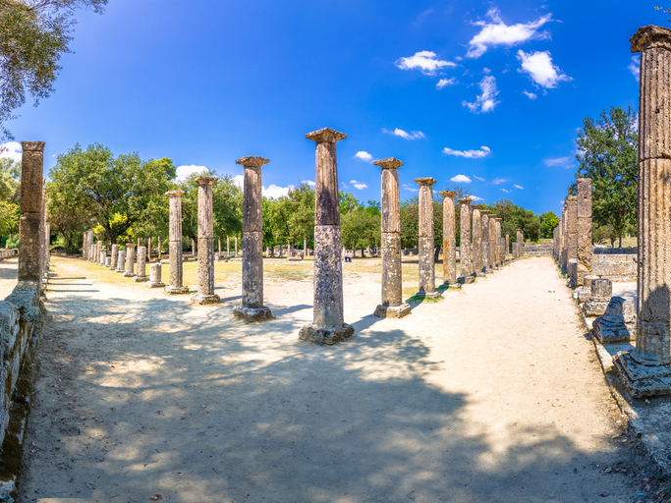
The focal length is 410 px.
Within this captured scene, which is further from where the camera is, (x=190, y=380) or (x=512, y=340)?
(x=512, y=340)

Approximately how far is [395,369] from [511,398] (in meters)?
1.93

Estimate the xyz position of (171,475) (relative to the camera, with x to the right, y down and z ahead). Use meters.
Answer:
(-1.53, 2.08, 3.82)

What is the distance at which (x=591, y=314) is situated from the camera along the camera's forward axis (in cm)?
959

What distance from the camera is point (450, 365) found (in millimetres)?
7070

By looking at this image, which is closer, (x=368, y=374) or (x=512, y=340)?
(x=368, y=374)

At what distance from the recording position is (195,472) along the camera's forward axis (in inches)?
153

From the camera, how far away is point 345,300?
14273 millimetres

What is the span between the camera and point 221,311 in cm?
1193

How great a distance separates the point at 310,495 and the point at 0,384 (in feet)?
8.67

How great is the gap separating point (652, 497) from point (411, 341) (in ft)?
18.2

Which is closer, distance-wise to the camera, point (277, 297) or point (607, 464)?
point (607, 464)

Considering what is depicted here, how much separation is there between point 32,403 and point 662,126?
27.5ft

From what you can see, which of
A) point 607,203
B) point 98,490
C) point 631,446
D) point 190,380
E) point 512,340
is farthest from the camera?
point 607,203

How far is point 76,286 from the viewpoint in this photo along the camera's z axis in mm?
17146

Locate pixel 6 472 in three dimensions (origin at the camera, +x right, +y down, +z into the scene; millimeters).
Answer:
(-2435, 1632, 3013)

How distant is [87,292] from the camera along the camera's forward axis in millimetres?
15172

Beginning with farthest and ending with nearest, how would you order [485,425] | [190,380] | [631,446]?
[190,380] > [485,425] > [631,446]

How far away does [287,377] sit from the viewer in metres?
6.56

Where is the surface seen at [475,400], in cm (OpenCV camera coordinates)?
(190, 201, 560)

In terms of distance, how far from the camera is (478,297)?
14886 millimetres

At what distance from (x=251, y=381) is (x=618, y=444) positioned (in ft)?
15.4

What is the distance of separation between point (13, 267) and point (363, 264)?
25.0m
